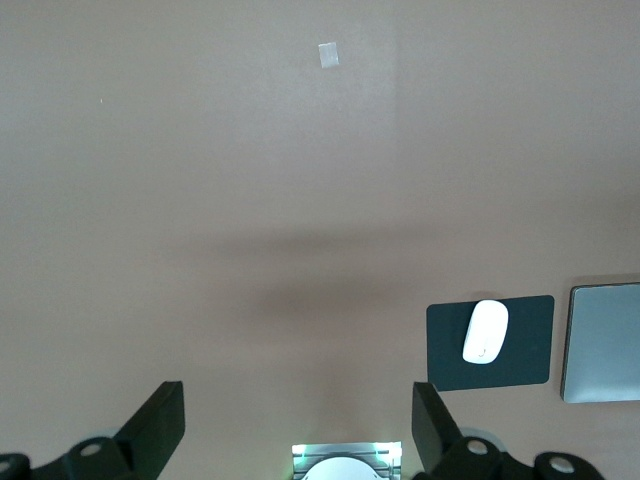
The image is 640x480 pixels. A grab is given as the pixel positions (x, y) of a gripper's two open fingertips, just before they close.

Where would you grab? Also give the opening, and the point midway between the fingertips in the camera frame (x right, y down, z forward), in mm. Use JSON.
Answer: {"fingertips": [[457, 327], [508, 332]], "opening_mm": 84, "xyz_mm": [260, 138, 626]}

